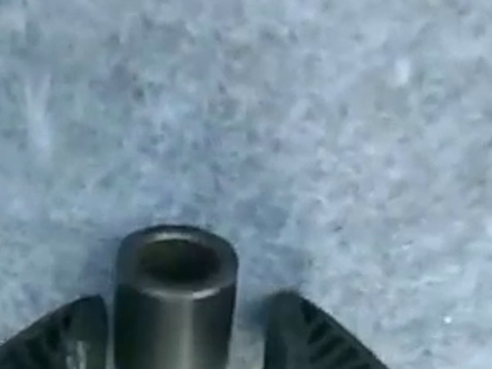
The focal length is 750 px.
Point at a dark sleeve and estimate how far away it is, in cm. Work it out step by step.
Location: (173, 339)
Edge pixels: (113, 341), (228, 348)
Size in the image = sqrt((228 - 113)^2 + (348 - 341)^2) = 115 px
Real size ≈ 1.7 cm
Depth = focal length * real size / size in the image = 750 * 1.7 / 115 = 11.1 cm
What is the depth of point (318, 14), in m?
0.097
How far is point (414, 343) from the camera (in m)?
0.123
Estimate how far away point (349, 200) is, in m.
0.111
